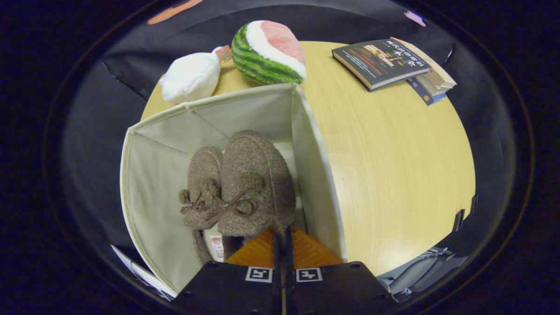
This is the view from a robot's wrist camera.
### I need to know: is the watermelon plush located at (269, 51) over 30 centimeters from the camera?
No

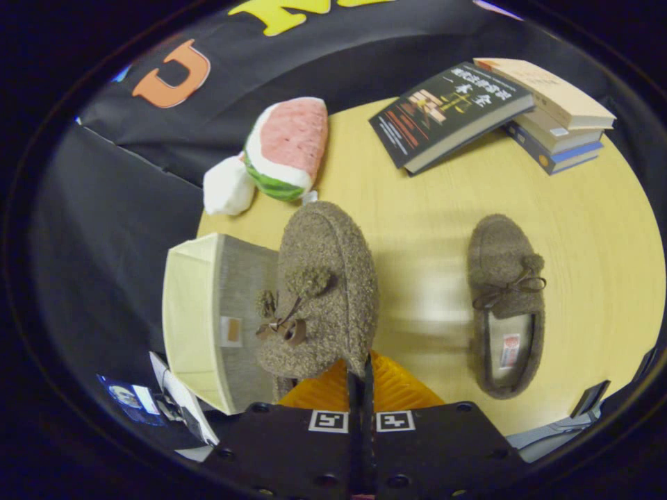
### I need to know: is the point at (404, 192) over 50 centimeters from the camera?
No

